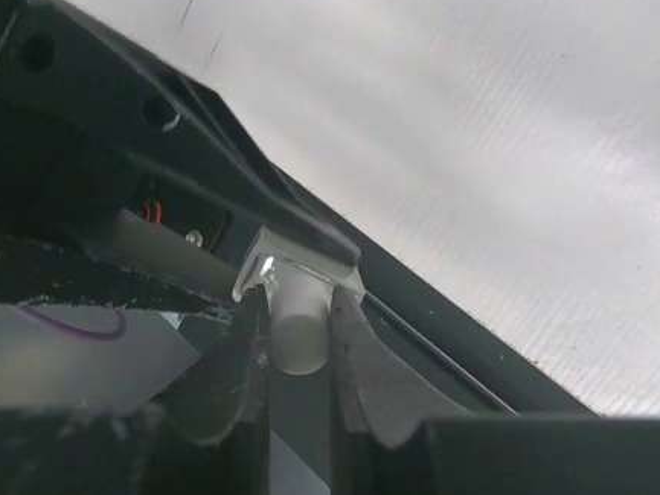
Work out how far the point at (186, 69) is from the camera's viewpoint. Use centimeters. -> 46.1 cm
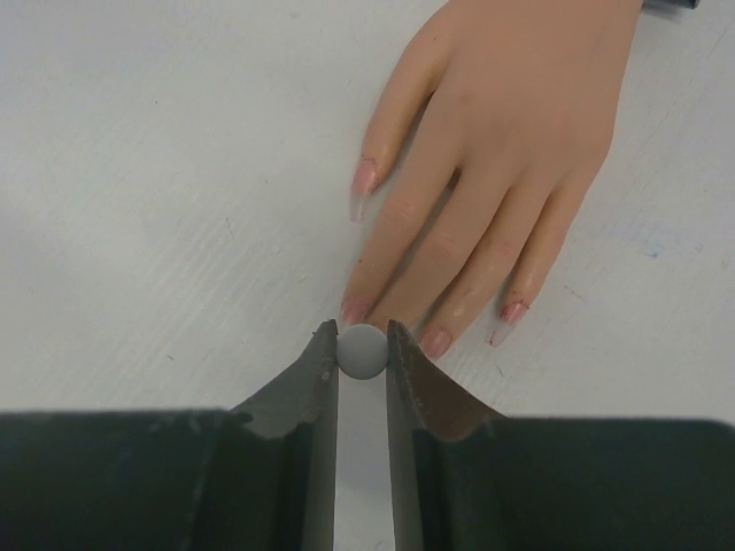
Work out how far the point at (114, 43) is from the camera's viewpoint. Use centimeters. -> 19.8 cm
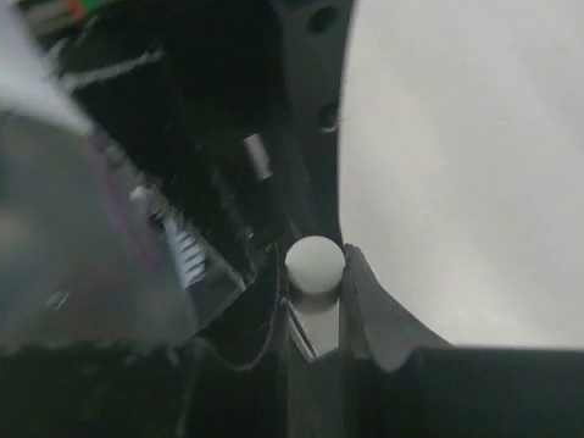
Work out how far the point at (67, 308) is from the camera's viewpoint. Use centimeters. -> 54.0 cm
